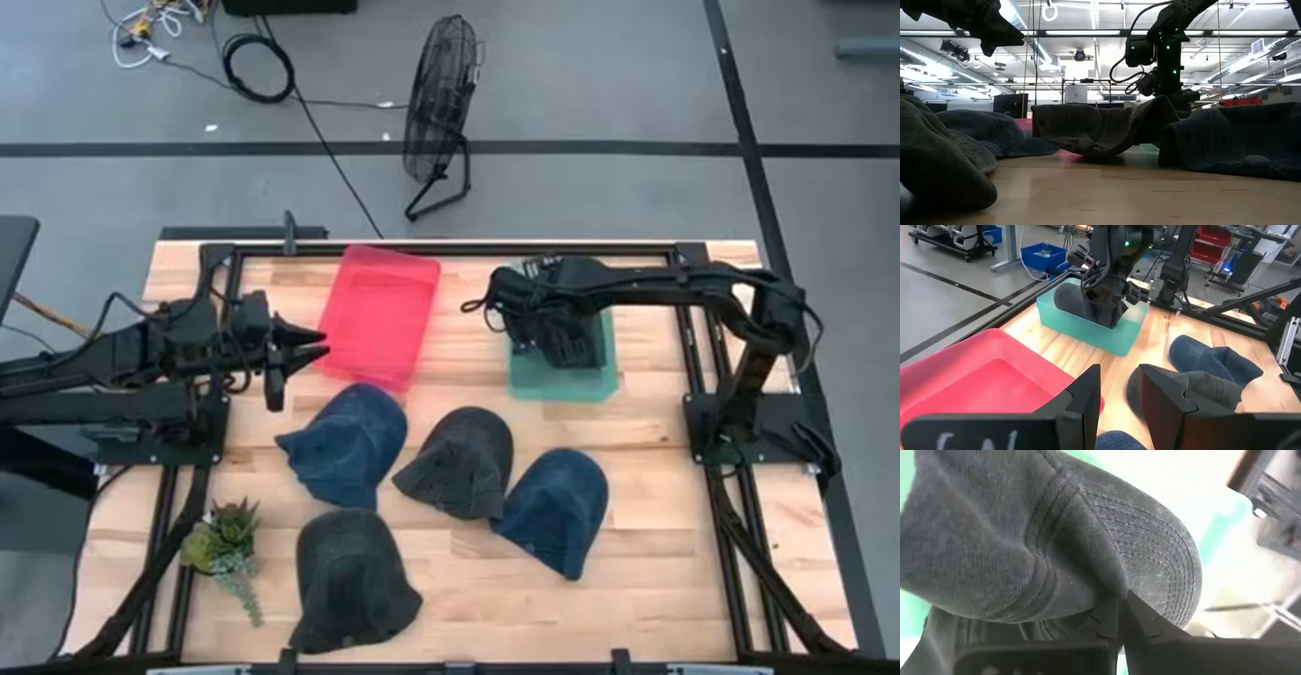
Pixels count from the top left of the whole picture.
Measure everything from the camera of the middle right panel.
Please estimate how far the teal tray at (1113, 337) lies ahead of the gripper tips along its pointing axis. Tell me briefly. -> About 0.332 meters.
